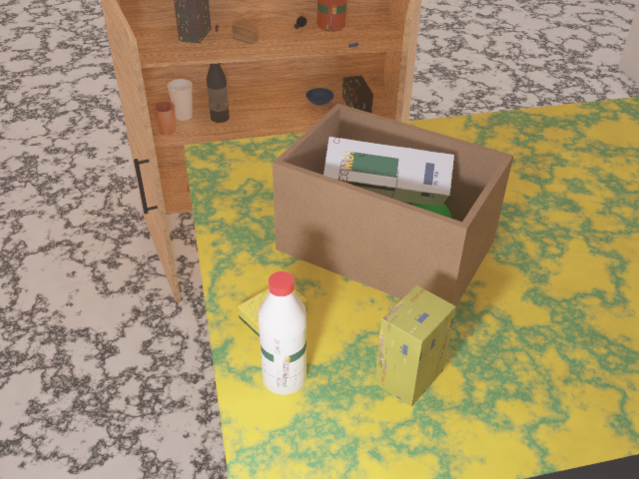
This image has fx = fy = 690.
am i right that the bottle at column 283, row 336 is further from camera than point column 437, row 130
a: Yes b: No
b: No

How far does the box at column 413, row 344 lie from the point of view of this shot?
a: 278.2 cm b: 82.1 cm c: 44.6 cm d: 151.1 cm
b: 82.1 cm

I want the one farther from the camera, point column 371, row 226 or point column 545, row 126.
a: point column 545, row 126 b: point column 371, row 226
a: point column 545, row 126

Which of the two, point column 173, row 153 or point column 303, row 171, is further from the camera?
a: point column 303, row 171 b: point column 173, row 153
b: point column 173, row 153

